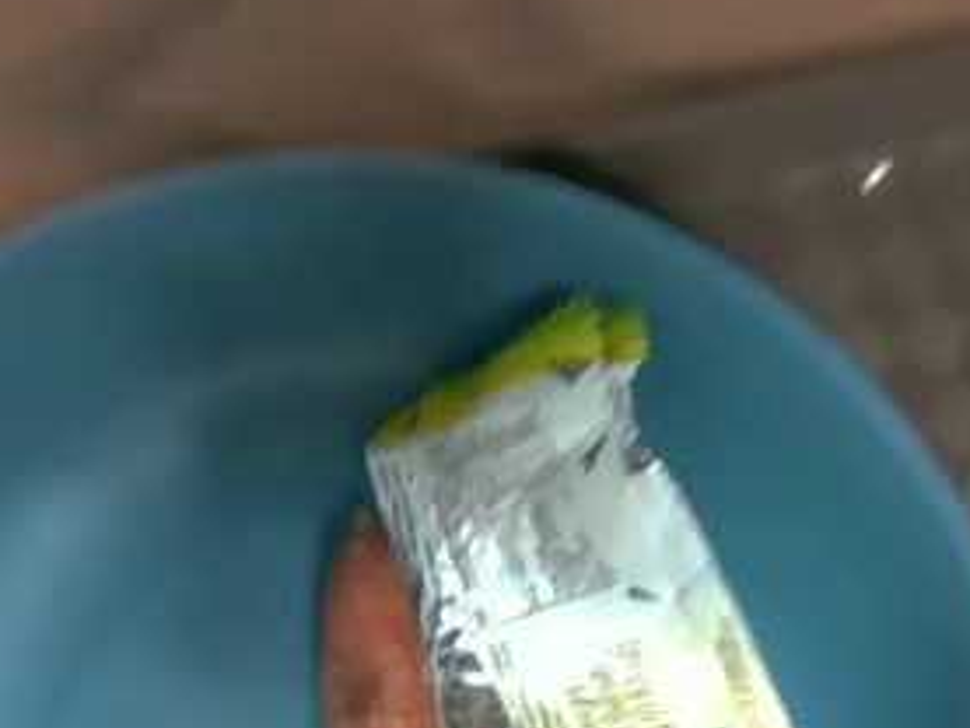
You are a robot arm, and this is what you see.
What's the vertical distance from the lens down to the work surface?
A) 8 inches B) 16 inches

A

